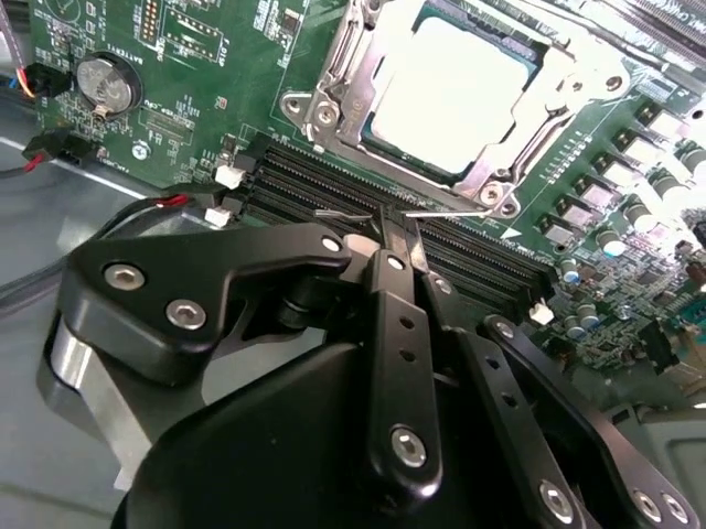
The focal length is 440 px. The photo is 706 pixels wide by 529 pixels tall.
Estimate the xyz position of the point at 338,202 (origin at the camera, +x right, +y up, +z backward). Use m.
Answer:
(-0.006, 0.025, -0.181)

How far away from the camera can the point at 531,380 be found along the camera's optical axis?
0.346 ft

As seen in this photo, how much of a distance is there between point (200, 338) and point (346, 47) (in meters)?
0.11

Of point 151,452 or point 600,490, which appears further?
point 600,490

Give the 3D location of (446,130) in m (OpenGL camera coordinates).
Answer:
(0.033, 0.046, -0.152)

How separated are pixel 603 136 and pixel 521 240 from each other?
0.05m

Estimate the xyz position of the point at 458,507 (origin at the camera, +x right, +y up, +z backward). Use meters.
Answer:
(0.016, -0.038, -0.067)

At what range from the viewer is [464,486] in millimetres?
71

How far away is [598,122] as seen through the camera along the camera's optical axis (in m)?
0.15

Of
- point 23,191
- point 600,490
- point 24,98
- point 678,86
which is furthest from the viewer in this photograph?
point 24,98

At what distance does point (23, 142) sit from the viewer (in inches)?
7.11

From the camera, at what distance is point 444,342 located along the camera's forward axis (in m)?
0.10

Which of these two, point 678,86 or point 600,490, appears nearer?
point 600,490

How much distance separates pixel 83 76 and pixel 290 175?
0.270ft

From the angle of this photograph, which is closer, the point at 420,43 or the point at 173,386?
the point at 173,386

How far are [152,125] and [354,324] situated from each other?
5.03 inches

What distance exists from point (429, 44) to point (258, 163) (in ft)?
0.24

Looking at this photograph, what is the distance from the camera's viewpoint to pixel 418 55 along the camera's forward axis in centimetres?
13.7

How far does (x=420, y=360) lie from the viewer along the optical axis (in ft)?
0.28

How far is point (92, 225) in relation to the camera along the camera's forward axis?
0.17 metres

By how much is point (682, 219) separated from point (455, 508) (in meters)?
0.17

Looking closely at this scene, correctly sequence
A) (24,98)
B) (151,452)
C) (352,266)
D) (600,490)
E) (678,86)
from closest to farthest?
(151,452), (600,490), (352,266), (678,86), (24,98)

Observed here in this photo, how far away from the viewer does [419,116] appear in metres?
0.15
